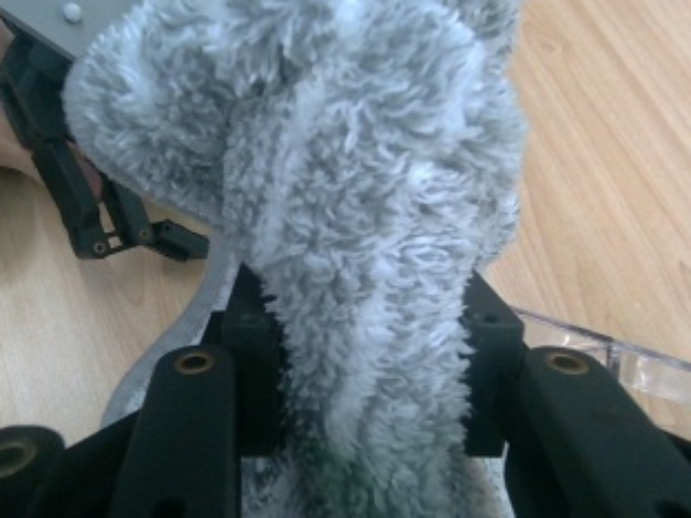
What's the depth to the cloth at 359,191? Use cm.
7.1

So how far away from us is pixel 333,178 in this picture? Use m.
0.071

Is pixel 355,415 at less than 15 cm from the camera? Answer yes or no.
Yes

